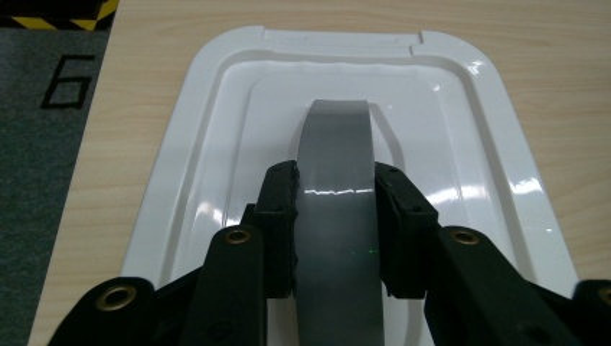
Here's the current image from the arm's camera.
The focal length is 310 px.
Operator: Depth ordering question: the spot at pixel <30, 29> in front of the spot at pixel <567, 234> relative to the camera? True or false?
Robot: False.
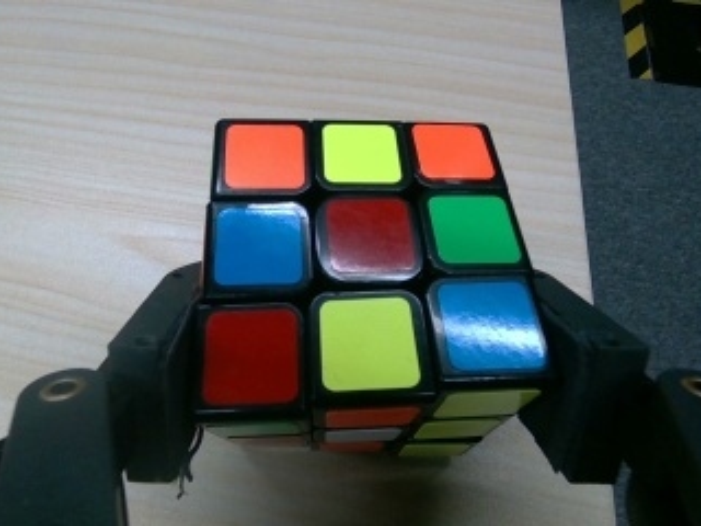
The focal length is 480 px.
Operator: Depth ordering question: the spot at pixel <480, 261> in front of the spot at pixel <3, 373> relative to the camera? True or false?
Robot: True.
